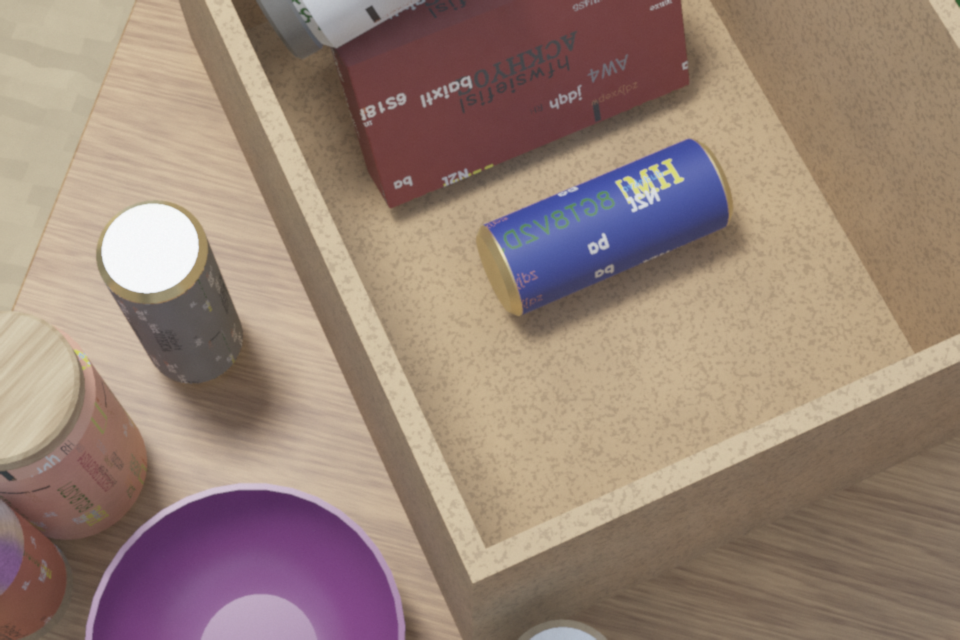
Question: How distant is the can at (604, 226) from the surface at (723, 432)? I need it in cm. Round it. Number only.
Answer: 13

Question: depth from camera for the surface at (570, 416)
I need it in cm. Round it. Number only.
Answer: 87

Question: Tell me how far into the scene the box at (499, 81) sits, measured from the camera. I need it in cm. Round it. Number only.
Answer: 86

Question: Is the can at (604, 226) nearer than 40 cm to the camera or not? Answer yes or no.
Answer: No

